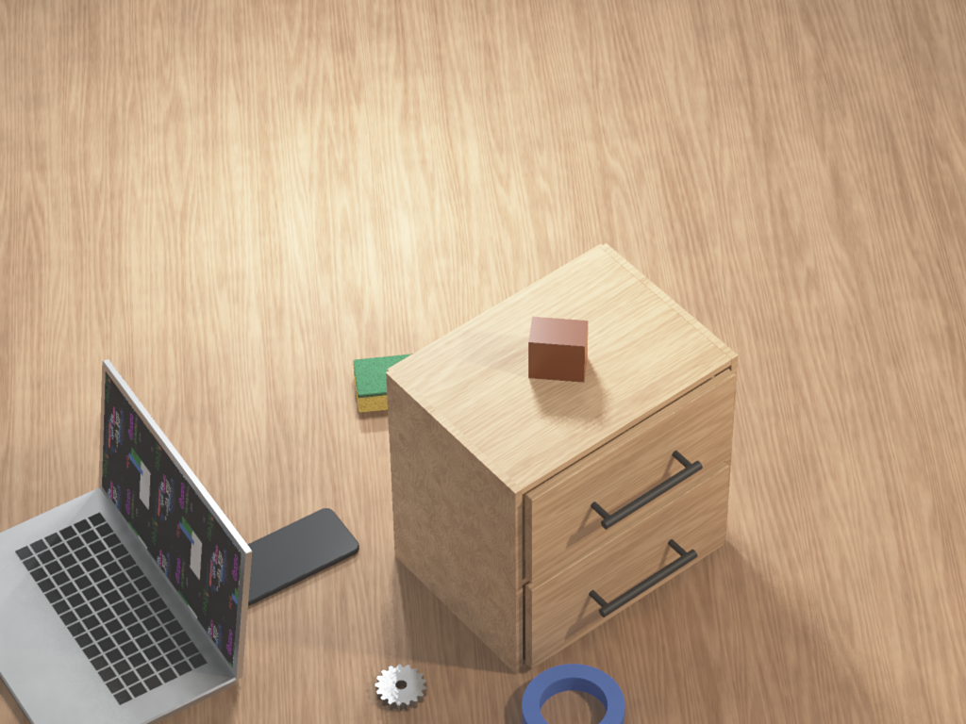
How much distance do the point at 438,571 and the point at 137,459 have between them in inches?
14.40

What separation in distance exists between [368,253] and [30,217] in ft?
1.445

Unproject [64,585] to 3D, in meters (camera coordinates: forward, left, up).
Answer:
(3.766, 0.481, -0.258)

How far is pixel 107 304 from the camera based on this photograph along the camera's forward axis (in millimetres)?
4088

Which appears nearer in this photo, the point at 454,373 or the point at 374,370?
the point at 454,373

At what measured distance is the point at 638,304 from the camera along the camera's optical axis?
3.644 metres

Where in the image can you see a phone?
(298, 552)

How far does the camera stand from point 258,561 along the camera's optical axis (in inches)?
149.34

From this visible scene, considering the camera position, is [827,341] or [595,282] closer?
[595,282]

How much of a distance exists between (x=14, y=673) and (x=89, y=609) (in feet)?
0.389

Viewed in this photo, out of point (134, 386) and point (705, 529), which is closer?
point (705, 529)

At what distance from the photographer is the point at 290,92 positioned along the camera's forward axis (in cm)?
435.1

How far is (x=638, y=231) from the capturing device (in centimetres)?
416.6

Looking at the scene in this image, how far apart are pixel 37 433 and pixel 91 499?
139 mm

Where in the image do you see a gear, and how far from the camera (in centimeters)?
(401,696), 365.3 centimeters

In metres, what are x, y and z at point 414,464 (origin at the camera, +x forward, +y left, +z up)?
(3.634, 0.076, -0.114)

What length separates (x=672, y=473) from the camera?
11.889 ft

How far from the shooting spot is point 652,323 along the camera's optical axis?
142.64 inches

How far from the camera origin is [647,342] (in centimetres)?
360.4
